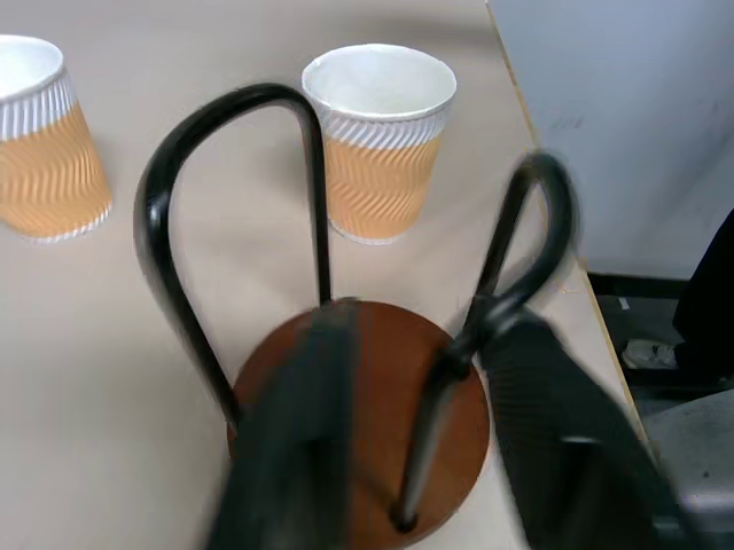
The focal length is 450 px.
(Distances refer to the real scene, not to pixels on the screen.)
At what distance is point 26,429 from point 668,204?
3.559 feet

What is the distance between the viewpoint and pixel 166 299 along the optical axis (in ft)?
0.312

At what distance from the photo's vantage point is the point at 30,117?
20.3cm

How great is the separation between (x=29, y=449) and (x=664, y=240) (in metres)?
1.161

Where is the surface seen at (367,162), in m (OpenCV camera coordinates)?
(0.000, -0.055, 0.215)

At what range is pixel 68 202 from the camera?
0.242 m

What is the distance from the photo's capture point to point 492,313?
0.258ft

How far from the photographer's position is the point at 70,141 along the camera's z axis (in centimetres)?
22.4

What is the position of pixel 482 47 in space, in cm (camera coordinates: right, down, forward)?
(11.2, -22.3, 43.5)

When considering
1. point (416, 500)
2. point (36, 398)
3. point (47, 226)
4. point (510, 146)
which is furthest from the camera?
point (510, 146)

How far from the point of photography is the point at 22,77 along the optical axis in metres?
0.230

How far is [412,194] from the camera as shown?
24.3 centimetres

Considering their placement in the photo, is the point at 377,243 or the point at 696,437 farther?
the point at 696,437

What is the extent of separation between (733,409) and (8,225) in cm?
52.0

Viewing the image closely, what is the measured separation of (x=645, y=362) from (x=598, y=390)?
3.527ft

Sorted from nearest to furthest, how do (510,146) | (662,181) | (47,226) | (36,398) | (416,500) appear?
(416,500) → (36,398) → (47,226) → (510,146) → (662,181)

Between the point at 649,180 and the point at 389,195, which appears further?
the point at 649,180

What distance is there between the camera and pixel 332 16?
18.44 inches

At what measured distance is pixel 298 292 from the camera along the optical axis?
0.781 ft

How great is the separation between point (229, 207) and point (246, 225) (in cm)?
1.9

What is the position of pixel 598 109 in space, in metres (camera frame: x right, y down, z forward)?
(0.403, -0.293, 0.781)

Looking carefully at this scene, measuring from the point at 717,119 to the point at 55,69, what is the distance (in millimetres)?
967

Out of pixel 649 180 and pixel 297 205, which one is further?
pixel 649 180
